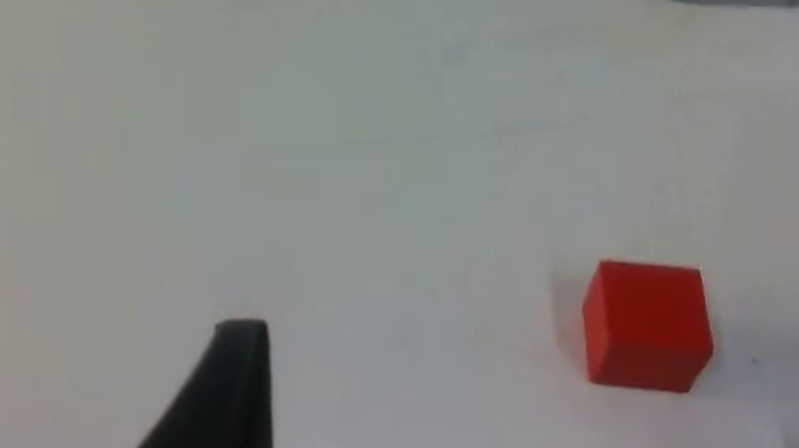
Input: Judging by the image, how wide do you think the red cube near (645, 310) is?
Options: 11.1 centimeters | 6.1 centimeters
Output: 6.1 centimeters
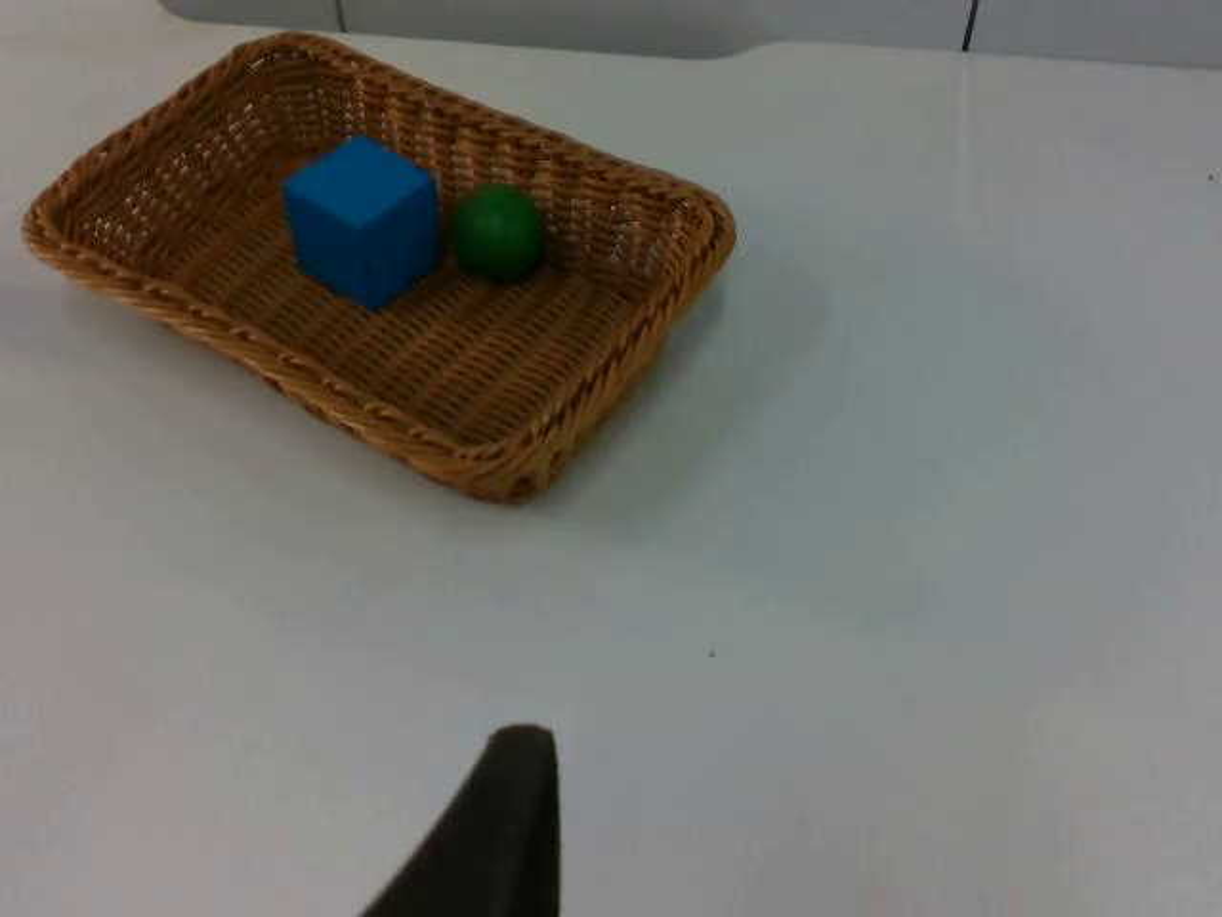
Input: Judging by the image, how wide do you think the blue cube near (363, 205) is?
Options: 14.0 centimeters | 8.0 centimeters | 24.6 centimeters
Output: 8.0 centimeters
